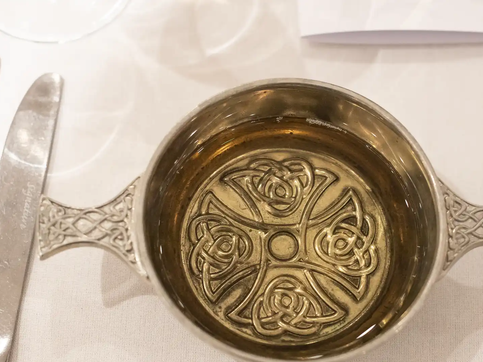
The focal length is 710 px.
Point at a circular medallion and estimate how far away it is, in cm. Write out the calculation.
Position in the image: (286, 247)
Edge pixels: (182, 230), (387, 261)
Size in the image = √((387 - 182)² + (261 - 230)²) = 207 px
Actual size ≈ 7.9 cm
Depth = focal length · actual size / size in the image = 710 · 7.9 / 207 = 27.1 cm
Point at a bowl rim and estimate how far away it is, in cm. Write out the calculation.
Position in the image: (272, 360)
Edge pixels: (134, 213), (446, 246)
Size in the image = √((446 - 134)² + (246 - 213)²) = 314 px
Actual size ≈ 10.1 cm
Depth = focal length · actual size / size in the image = 710 · 10.1 / 314 = 22.8 cm
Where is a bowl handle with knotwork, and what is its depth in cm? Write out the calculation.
Position in the image: (91, 228)
Edge pixels: (37, 224), (131, 229)
Size in the image = √((131 - 37)² + (229 - 224)²) = 94 px
Actual size ≈ 3.1 cm
Depth = focal length · actual size / size in the image = 710 · 3.1 / 94 = 23.4 cm
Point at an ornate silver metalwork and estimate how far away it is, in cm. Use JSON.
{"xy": [274, 217], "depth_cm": 27.4}
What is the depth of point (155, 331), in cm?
26.9
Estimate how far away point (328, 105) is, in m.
0.26
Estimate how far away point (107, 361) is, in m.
0.27
